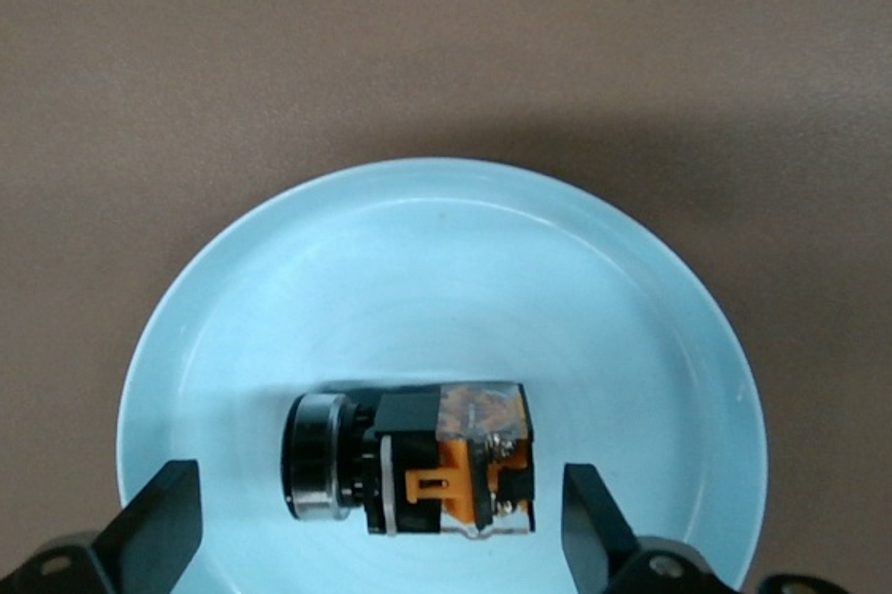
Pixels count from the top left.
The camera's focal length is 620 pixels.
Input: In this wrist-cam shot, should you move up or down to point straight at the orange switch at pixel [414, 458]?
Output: up
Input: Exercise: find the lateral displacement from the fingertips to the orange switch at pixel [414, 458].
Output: right 0.3 inches
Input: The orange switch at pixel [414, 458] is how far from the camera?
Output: 6.2 inches
